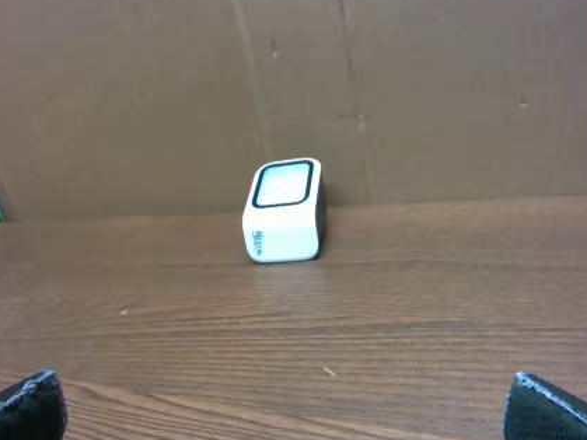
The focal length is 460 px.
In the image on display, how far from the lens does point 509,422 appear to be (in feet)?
0.309

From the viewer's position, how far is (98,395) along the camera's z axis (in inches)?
15.48

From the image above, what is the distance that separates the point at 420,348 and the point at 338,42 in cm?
39.7

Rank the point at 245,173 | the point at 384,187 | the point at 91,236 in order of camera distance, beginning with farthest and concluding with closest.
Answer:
1. the point at 91,236
2. the point at 245,173
3. the point at 384,187

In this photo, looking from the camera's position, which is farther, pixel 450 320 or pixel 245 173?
pixel 245 173

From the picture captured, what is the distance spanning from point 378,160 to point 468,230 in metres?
0.162

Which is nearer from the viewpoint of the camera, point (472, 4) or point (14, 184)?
point (472, 4)

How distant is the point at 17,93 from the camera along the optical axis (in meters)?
0.817

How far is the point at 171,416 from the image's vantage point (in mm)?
354

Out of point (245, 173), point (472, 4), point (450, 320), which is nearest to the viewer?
point (450, 320)

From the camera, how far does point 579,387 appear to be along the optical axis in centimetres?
30.8

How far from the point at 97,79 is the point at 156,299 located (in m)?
0.418

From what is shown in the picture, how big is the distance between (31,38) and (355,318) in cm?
71.8

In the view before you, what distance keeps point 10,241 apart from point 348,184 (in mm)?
637

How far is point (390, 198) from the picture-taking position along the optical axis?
25.64 inches

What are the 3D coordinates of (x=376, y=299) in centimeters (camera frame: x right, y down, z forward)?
(8.1, 7.8, 44.6)

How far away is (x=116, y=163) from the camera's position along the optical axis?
0.803 metres

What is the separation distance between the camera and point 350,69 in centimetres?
59.4

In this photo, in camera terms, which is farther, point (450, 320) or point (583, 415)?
point (450, 320)

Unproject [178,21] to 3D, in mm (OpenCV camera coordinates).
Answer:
(-164, -283, 649)

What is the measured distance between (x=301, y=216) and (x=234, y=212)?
241 mm

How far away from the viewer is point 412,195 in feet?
2.092

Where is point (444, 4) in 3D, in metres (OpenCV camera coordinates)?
(0.173, -0.247, 0.528)
